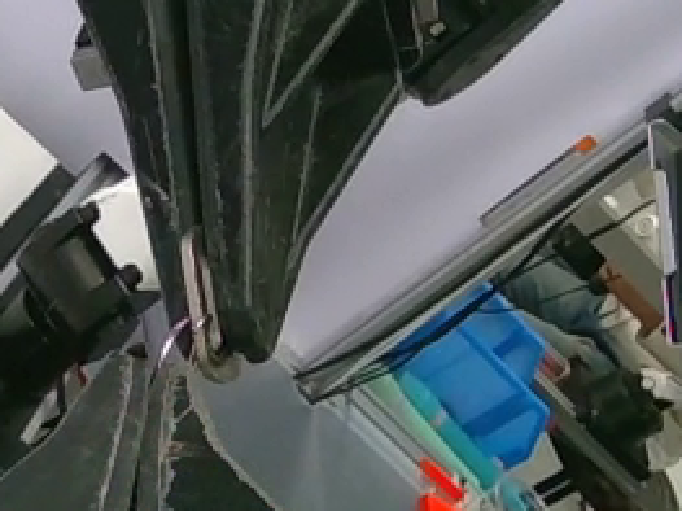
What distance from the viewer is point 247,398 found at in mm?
901

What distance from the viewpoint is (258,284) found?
16.0 cm

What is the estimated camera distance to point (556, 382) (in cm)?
155.3

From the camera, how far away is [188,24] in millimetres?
163

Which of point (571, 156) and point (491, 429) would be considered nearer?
point (571, 156)

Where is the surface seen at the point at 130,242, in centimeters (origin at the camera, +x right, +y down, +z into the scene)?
(-13.2, -0.8, 63.0)

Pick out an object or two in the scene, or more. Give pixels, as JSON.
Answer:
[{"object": "thin wire keyring", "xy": [188, 325]}]

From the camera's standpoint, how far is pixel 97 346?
669mm

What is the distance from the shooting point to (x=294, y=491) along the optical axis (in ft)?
2.858

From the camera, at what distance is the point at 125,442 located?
0.105 meters

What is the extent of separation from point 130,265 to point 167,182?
459 millimetres

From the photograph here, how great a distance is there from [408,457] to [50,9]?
56.2 centimetres

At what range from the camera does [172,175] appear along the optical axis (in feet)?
0.520

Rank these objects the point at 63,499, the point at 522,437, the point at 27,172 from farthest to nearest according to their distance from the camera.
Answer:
the point at 522,437 > the point at 27,172 > the point at 63,499

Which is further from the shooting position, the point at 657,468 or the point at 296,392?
the point at 657,468

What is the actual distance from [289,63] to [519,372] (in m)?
1.092

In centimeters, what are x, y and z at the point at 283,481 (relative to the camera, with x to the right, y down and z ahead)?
(-5.0, 19.2, 86.9)

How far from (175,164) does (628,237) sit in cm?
82.4
